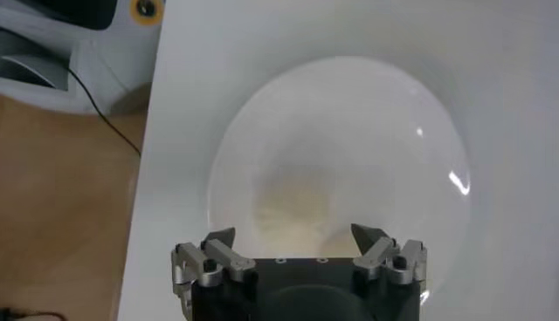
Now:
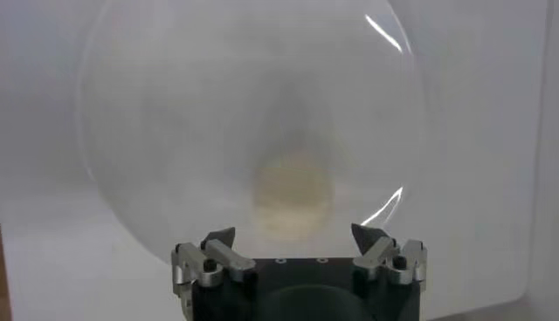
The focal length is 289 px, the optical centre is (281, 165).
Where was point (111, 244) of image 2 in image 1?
hidden
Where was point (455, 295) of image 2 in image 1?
out of view
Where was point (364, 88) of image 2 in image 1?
[422, 185]
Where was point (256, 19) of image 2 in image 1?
[348, 121]
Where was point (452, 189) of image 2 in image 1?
[482, 279]
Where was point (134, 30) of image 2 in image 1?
[260, 119]
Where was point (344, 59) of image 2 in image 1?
[410, 160]
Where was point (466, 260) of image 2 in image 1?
out of view
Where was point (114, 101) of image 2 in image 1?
[234, 169]
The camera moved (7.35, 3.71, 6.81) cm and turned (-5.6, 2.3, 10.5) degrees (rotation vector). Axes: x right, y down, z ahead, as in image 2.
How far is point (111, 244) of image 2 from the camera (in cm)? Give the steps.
Match in image 1: hidden, so can't triangulate
Depth by eye ≈ 25.7 cm
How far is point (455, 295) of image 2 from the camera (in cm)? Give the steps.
Match in image 1: out of view, so can't triangulate
Depth by eye ≈ 36.3 cm
